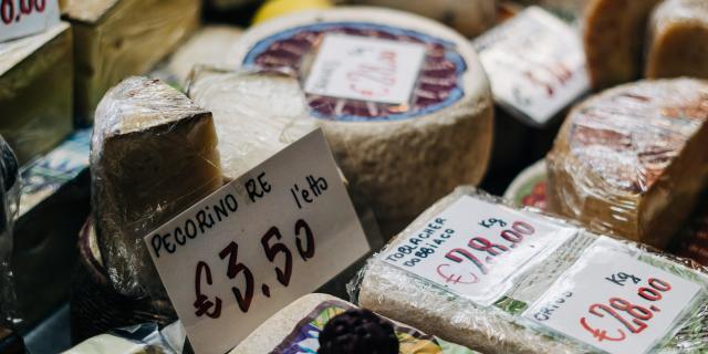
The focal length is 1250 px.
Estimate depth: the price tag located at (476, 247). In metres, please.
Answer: 0.717 metres
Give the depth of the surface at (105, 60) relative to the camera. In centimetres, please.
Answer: 87.7 centimetres
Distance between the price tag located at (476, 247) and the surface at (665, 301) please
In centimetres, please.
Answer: 10.9 centimetres
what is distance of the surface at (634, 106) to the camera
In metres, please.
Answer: 0.869 metres
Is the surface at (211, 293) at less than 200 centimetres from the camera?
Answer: yes
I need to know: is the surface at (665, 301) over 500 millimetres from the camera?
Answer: yes
